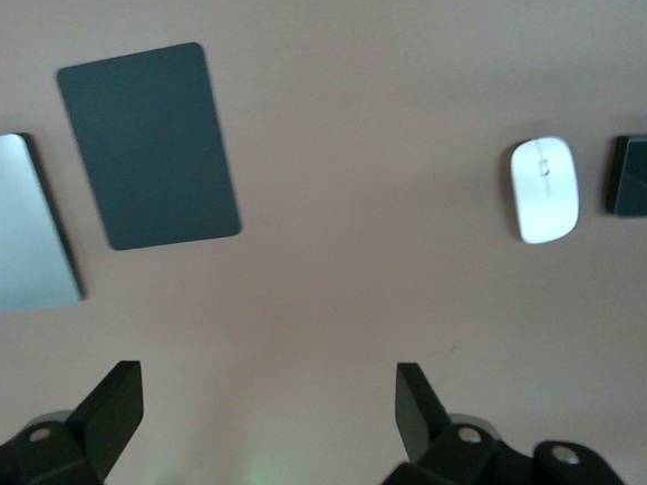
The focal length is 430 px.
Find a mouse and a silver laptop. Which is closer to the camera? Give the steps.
Mouse: pixel (543, 175), depth ~ 42.4 cm
Silver laptop: pixel (0, 256), depth ~ 51.6 cm
Compare the depths: 42.4 < 51.6
Answer: mouse
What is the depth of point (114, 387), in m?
0.13
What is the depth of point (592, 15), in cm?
40.0
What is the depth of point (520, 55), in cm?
41.5
